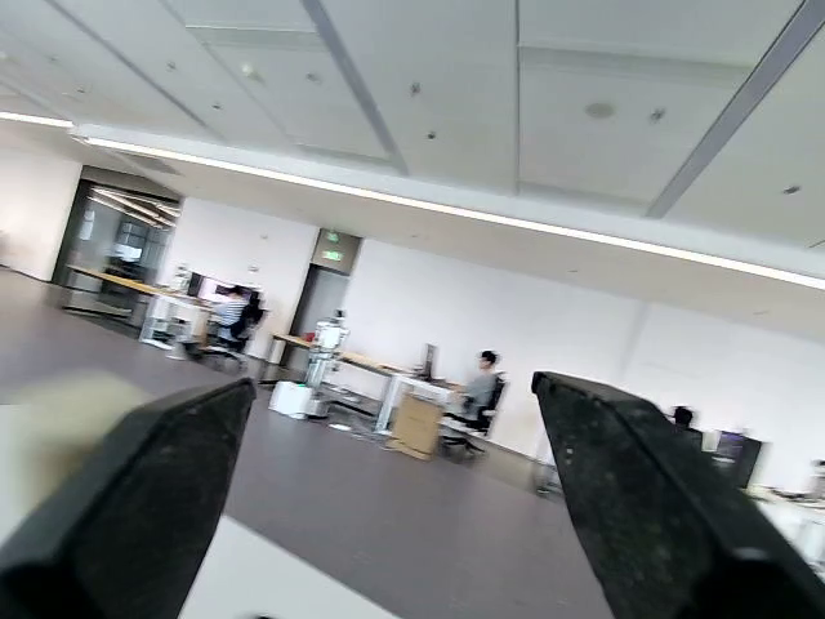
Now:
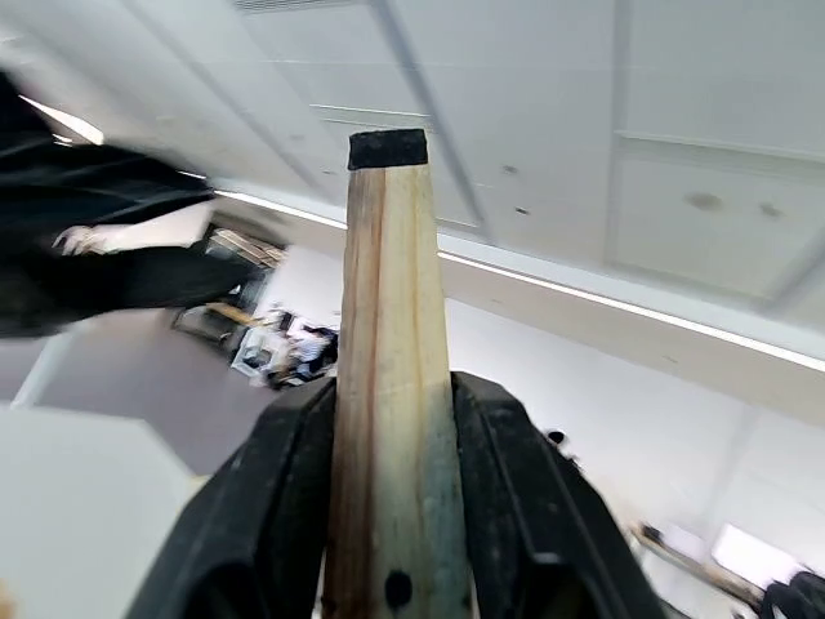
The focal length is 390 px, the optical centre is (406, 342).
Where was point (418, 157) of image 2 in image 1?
moved
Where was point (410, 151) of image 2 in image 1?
moved
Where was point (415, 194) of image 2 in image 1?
moved
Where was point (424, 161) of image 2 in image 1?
moved
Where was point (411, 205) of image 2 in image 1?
moved
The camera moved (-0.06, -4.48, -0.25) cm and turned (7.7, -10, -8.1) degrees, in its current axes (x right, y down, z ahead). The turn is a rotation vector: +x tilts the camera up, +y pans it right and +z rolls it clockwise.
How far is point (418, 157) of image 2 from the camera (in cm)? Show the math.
Same point in image 1: it moved, so can't triangulate
Depth ≈ 11.6 cm
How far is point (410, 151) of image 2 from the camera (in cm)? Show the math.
Same point in image 1: it moved, so can't triangulate
Depth ≈ 11.7 cm
